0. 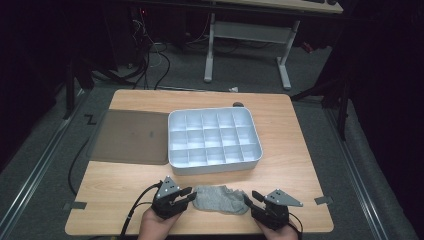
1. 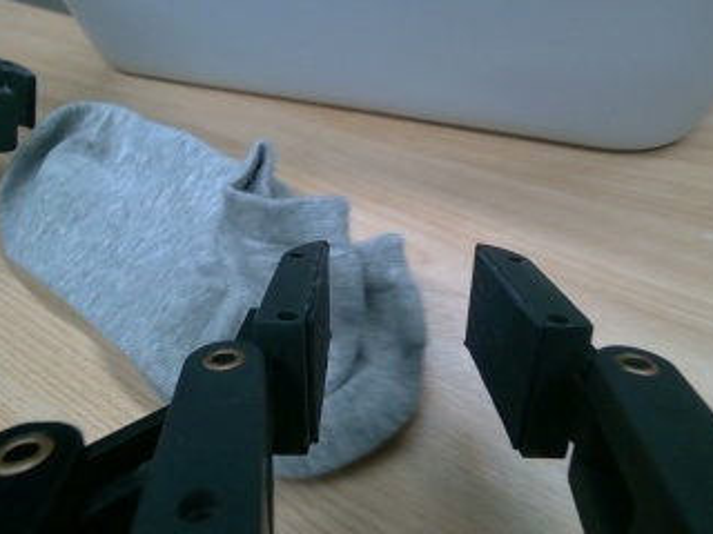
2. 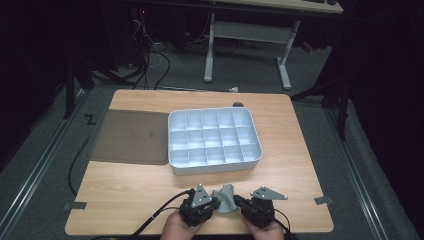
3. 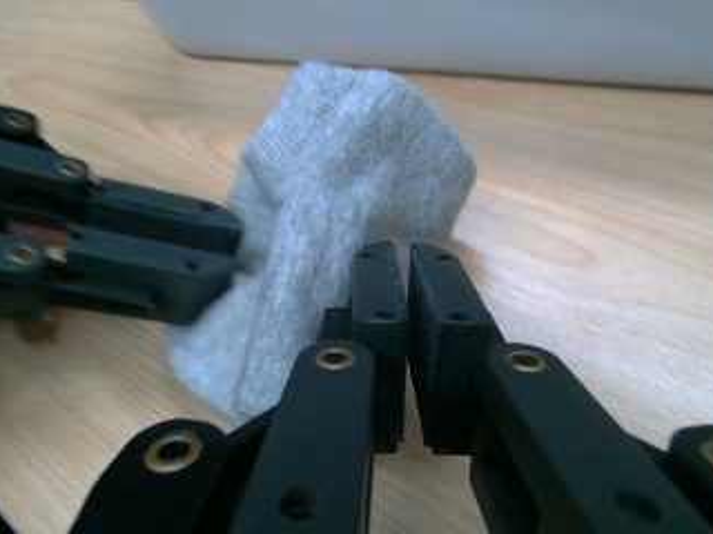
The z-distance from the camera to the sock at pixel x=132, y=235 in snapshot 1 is seventeen centimetres.
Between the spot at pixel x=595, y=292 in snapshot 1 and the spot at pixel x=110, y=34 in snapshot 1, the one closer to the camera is the spot at pixel x=595, y=292 in snapshot 1.
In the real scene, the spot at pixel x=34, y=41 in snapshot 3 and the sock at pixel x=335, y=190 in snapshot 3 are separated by thirty-two centimetres, point to point.
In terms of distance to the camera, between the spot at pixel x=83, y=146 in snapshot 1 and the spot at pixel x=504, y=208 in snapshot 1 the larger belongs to the spot at pixel x=83, y=146 in snapshot 1.
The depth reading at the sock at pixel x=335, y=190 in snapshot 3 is nine centimetres.
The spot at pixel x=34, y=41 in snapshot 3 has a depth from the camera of thirty centimetres.
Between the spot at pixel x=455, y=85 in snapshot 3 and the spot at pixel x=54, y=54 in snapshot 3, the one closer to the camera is the spot at pixel x=455, y=85 in snapshot 3.
